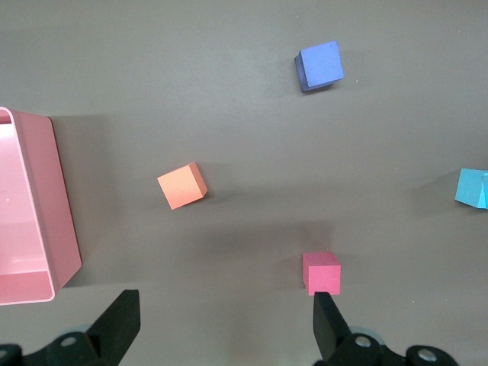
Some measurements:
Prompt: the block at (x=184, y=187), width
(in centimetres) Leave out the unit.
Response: 7.2

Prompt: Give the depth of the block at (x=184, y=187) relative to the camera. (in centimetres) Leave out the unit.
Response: 49.7

